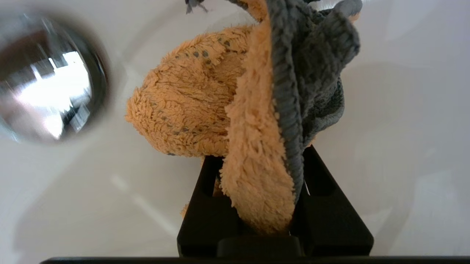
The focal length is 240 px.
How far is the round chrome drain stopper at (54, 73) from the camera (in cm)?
14.1
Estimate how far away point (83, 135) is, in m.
0.148
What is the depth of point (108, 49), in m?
0.137
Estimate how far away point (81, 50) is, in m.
0.135
